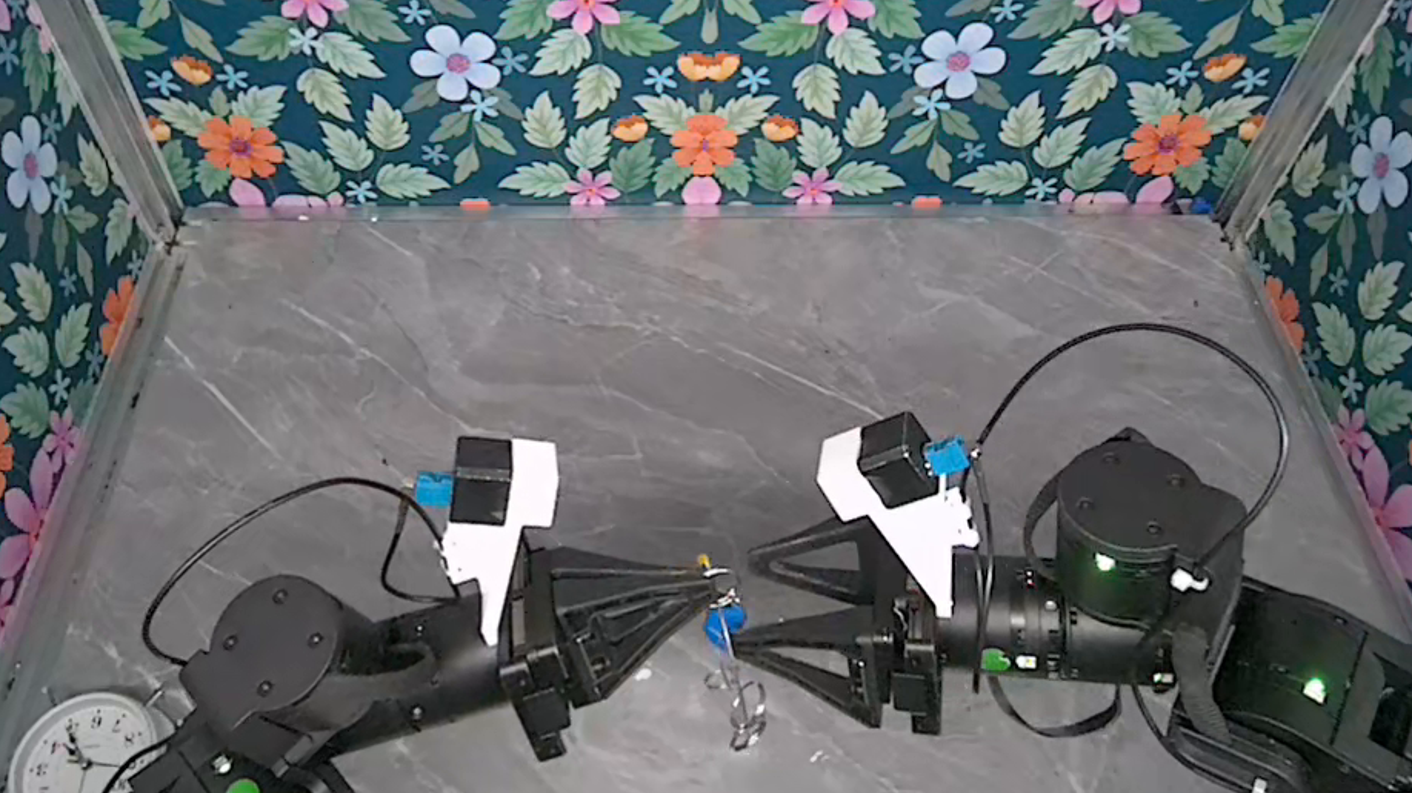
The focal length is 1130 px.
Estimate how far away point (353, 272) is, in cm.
117.8
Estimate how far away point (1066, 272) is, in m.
1.185
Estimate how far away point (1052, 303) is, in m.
1.158
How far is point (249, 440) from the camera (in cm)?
105.3
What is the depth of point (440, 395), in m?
1.087
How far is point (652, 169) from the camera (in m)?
1.228
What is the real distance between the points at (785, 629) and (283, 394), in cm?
69.5
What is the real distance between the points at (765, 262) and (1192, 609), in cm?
76.6
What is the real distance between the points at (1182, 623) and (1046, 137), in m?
0.819
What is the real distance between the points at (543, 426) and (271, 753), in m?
0.574
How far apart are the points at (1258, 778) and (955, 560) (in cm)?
14.9
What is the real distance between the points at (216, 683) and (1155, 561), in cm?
38.9
